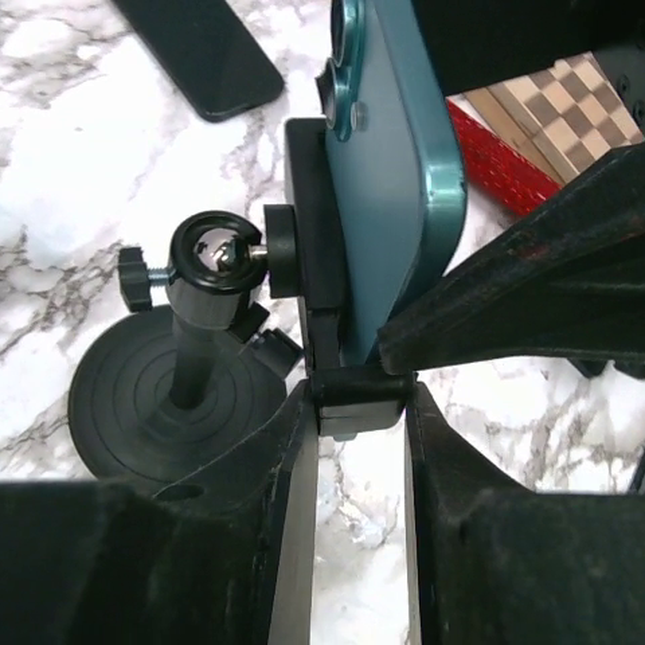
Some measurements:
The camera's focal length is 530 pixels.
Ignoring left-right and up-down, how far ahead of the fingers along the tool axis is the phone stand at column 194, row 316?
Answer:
Around 18 millimeters forward.
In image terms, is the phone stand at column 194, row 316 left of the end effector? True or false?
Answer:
true
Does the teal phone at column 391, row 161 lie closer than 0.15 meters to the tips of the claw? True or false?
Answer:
true
